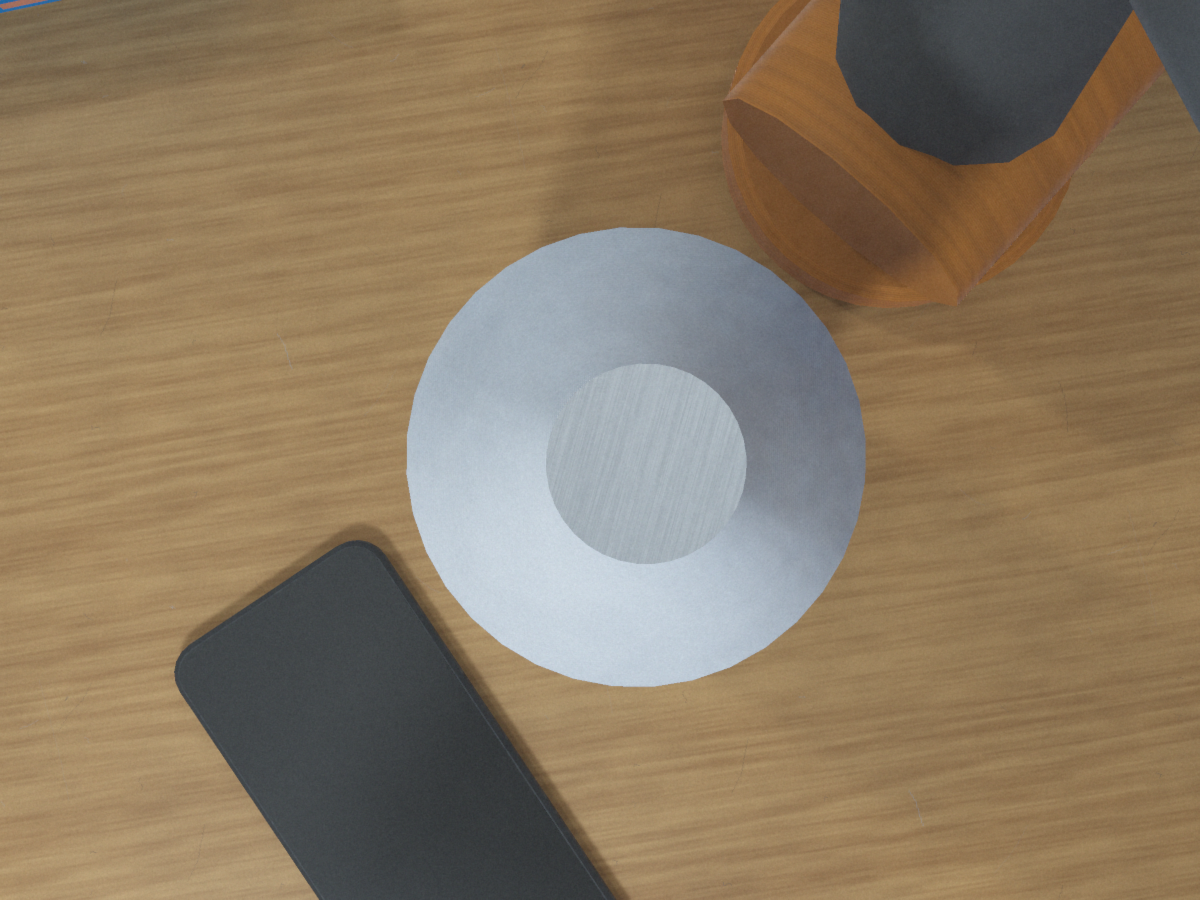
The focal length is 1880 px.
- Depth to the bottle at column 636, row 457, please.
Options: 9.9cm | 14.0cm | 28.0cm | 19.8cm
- 28.0cm
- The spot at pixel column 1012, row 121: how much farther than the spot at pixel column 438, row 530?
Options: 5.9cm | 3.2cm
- 5.9cm
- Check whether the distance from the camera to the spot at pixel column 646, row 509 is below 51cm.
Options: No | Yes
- Yes
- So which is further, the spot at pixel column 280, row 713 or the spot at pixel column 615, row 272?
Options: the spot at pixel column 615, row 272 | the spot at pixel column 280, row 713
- the spot at pixel column 280, row 713
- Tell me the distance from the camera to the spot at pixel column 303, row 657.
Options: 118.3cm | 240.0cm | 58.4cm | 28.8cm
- 58.4cm
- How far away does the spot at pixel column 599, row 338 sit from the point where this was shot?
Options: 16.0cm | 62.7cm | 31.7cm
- 31.7cm
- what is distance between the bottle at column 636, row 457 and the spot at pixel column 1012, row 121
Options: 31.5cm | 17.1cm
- 17.1cm
